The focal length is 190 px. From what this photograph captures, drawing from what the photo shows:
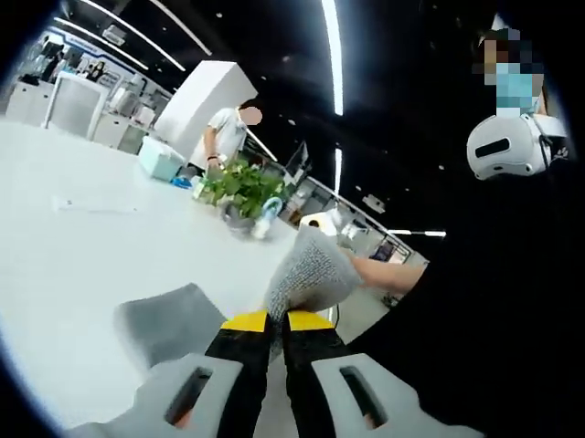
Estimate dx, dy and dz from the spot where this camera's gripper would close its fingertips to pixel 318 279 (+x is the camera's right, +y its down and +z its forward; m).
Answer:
(0.022, -0.018, -0.020)

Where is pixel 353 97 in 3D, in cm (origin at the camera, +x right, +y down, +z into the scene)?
(101.1, -179.9, 224.6)

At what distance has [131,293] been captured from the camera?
20.4 centimetres

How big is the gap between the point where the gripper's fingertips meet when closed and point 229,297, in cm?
29.2

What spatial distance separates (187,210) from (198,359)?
2.245ft

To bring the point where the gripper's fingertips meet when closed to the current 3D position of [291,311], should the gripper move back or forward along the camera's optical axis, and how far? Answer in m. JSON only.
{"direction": "back", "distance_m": 0.022}

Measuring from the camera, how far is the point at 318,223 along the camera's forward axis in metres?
0.353

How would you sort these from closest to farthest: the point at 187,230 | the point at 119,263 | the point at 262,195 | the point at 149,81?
the point at 119,263 < the point at 187,230 < the point at 262,195 < the point at 149,81

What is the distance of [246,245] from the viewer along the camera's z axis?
71.0 centimetres

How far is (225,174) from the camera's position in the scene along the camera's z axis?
85.5 cm

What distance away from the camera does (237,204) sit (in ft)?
2.719

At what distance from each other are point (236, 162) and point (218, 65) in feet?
10.763

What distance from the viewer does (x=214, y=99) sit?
2734 mm

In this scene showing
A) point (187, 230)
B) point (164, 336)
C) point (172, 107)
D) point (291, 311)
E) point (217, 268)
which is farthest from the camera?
point (172, 107)

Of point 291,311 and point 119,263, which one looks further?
point 119,263

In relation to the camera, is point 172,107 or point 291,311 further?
point 172,107

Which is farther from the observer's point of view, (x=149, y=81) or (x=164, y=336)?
(x=149, y=81)

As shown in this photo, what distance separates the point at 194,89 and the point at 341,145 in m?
3.204

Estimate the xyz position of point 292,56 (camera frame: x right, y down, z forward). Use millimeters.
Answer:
(124, -2354, 2002)

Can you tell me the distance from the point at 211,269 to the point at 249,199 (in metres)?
0.459

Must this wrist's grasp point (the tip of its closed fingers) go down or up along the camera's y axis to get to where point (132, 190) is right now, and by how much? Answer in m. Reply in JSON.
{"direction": "up", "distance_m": 0.150}

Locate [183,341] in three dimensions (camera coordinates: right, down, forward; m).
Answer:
(-0.136, 0.163, 0.200)

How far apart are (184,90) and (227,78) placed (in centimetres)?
94.7

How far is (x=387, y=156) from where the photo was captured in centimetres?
312.2

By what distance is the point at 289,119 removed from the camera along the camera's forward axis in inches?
155.59

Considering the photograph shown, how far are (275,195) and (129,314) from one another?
77.0cm

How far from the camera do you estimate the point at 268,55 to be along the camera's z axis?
2.161 metres
